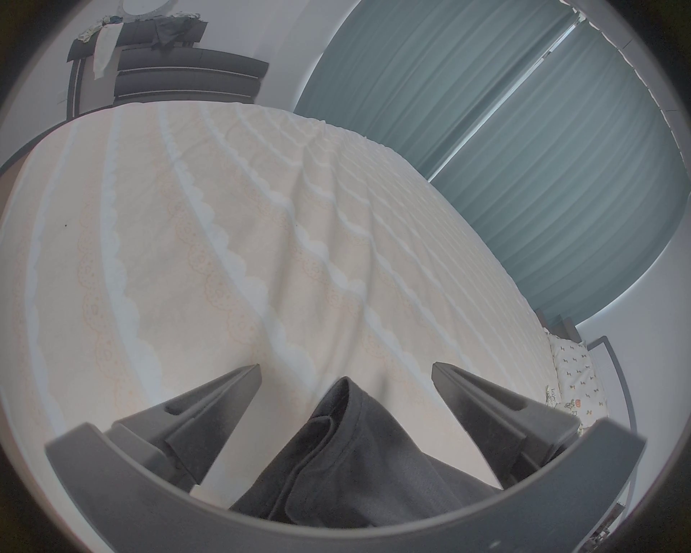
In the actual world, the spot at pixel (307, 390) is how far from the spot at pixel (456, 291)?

Close to 29.4 centimeters.

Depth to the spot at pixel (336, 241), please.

18.9 centimeters, roughly.

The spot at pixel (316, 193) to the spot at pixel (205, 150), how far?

Looks like 15.3 centimeters.

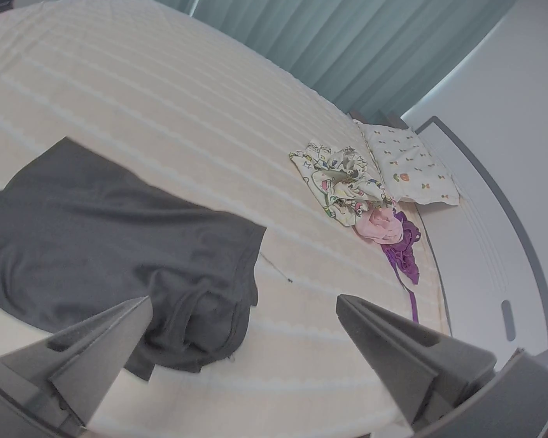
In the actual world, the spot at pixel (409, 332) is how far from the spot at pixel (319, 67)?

Close to 166.6 centimeters.

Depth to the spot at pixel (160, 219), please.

21.1 centimeters, roughly.

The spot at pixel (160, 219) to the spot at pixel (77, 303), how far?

Looks like 12.6 centimeters.

